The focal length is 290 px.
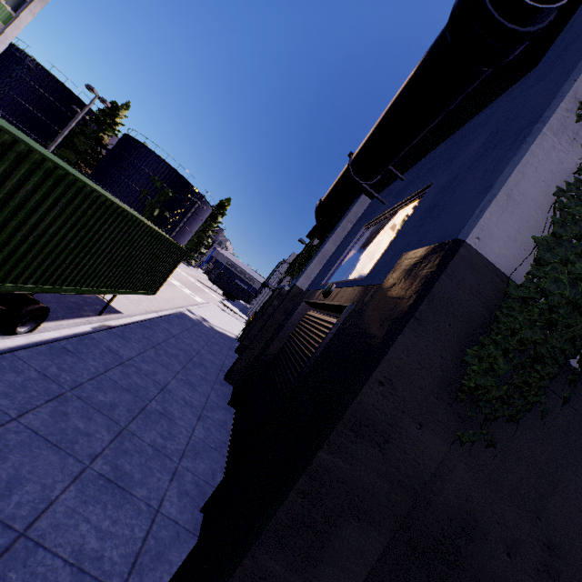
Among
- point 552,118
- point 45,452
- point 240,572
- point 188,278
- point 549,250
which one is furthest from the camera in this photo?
point 188,278

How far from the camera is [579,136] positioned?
2.59 meters

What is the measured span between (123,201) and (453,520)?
52.7 metres

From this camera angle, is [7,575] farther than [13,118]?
No

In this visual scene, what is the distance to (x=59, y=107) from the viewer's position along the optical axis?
45.8 m

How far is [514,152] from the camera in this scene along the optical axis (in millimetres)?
2611

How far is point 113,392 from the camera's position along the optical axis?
634cm

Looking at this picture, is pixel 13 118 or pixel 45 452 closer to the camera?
pixel 45 452

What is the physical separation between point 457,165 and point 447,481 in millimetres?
5279

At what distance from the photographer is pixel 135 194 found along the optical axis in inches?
1779

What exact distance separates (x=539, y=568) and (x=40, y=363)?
8.03 meters

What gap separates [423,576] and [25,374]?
6550 millimetres

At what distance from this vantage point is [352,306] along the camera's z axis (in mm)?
5387

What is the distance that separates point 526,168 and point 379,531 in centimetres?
326

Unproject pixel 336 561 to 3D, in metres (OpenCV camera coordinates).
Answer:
(0.36, 2.10, 2.26)

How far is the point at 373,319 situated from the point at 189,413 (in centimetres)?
667

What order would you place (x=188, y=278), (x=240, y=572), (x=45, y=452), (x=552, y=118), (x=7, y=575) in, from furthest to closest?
(x=188, y=278)
(x=45, y=452)
(x=7, y=575)
(x=552, y=118)
(x=240, y=572)

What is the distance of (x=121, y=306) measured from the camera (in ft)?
41.2

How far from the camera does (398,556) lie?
284cm

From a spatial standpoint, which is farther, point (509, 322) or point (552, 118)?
point (552, 118)

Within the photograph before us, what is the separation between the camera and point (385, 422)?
2324mm

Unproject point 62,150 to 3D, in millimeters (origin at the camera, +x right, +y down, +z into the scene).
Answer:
(-34974, -21485, 44500)

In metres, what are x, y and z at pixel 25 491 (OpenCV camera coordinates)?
(-3.19, 2.41, 3.50)
